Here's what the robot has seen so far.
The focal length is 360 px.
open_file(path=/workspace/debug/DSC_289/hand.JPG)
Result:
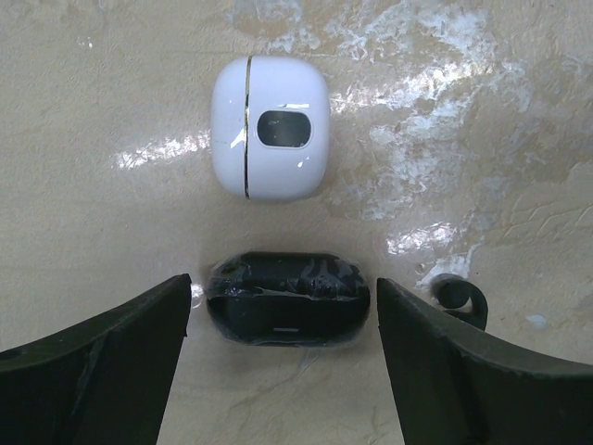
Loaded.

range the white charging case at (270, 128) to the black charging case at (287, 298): 63mm
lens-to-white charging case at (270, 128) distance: 128mm
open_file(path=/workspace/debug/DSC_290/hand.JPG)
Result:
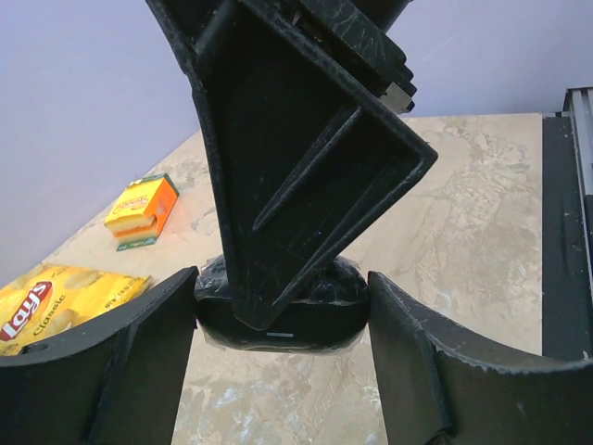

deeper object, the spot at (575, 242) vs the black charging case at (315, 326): the spot at (575, 242)
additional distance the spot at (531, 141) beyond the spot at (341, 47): 403mm
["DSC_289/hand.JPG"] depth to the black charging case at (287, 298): 137mm
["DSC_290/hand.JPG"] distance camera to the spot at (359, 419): 282mm
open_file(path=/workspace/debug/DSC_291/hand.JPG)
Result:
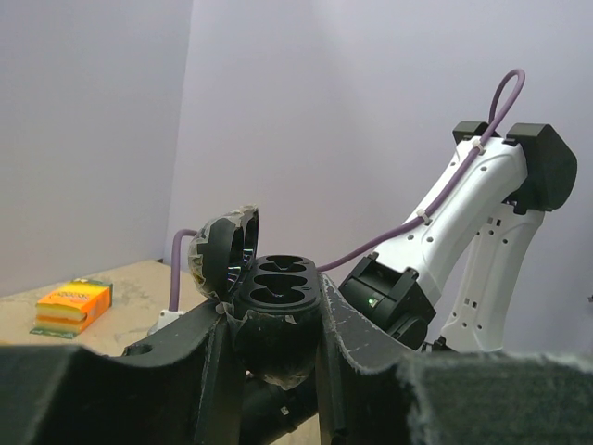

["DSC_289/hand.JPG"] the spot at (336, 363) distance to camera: 169mm
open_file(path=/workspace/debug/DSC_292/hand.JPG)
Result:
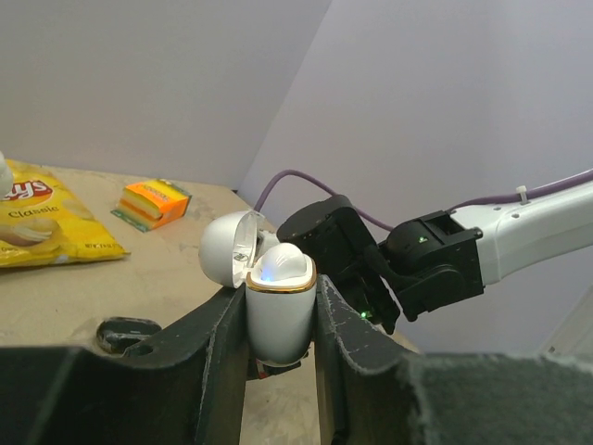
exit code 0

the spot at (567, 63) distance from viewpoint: 622mm
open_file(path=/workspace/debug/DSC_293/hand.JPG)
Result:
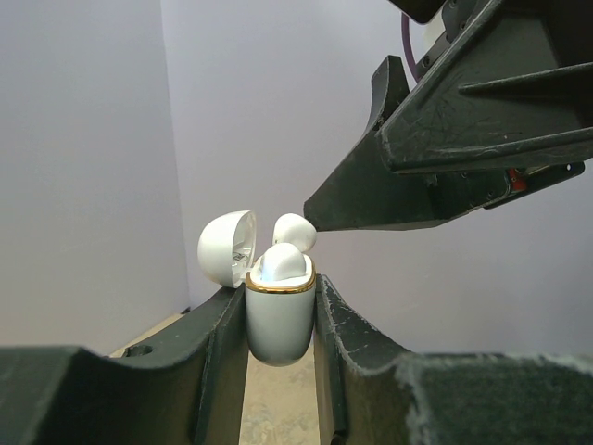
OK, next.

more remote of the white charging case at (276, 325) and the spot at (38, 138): the spot at (38, 138)
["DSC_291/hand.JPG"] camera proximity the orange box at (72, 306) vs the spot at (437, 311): the orange box at (72, 306)
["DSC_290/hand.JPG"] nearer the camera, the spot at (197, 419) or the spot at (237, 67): the spot at (237, 67)
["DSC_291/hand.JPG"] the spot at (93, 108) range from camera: 730mm
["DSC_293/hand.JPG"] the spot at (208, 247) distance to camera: 109mm
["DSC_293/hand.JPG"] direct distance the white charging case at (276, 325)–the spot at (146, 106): 752mm
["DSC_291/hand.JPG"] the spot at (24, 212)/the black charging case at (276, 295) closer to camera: the black charging case at (276, 295)
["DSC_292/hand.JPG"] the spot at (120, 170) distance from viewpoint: 730mm
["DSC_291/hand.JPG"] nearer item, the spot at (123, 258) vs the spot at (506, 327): the spot at (506, 327)
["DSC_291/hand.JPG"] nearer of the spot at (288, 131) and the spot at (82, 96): the spot at (82, 96)
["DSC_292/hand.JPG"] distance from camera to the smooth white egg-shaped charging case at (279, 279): 112mm
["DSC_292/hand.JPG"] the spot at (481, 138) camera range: 700mm
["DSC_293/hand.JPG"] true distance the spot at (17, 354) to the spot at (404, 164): 90mm
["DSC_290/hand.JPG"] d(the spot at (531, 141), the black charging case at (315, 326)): 507mm
